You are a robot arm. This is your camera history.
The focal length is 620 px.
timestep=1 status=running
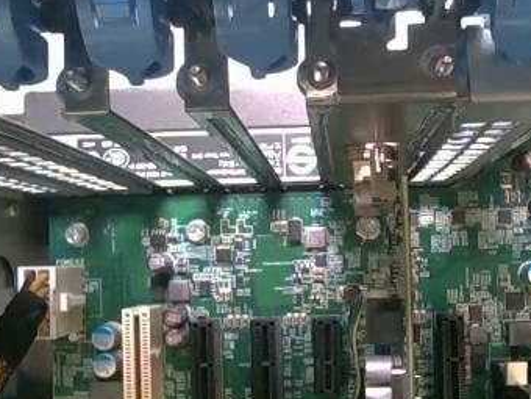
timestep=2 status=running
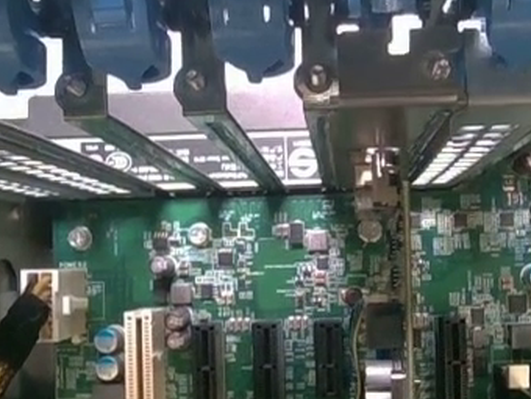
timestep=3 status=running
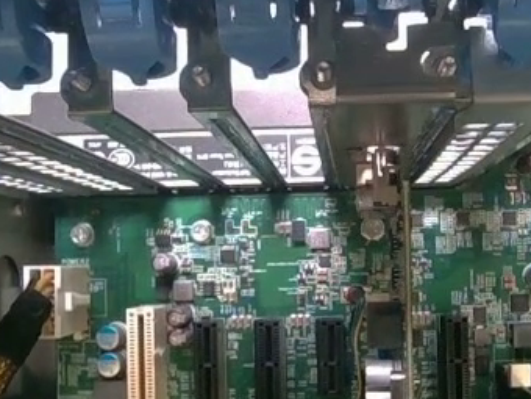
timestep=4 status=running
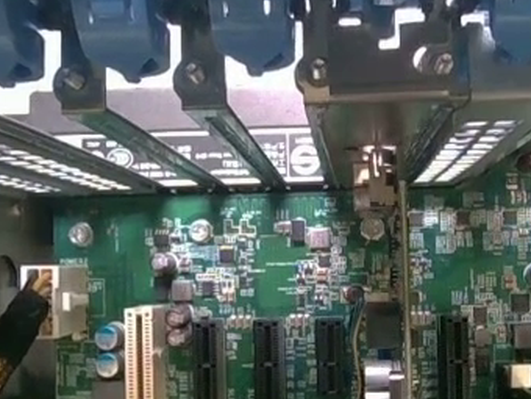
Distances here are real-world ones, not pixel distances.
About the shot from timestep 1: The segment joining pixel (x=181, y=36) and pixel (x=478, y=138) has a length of 0.064m.
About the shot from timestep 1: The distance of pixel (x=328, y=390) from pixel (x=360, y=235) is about 0.053m.
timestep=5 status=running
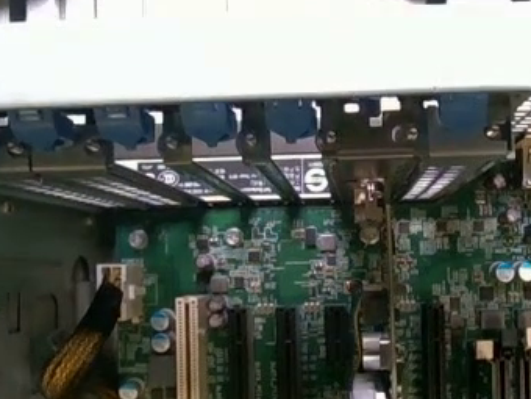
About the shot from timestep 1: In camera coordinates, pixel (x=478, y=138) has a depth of 0.128m.
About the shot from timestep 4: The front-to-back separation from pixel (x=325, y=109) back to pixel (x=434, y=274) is 0.097m.
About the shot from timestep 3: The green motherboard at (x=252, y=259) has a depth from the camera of 0.213m.
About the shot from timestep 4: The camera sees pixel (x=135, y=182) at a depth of 0.195m.
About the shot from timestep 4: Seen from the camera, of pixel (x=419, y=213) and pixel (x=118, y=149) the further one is pixel (x=419, y=213).
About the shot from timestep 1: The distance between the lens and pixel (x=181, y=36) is 0.105m.
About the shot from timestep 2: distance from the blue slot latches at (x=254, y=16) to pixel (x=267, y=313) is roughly 0.135m
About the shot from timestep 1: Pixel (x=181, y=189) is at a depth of 0.215m.
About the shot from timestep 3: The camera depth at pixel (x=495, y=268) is 0.202m.
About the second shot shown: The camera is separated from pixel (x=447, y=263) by 0.204m.
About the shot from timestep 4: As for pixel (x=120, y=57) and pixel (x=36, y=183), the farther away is pixel (x=36, y=183).
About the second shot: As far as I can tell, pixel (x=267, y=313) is 0.210m from the camera.
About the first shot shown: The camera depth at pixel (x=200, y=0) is 0.102m.
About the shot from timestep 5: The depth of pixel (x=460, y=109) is 0.142m.
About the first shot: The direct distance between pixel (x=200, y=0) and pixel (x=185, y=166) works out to 0.077m.
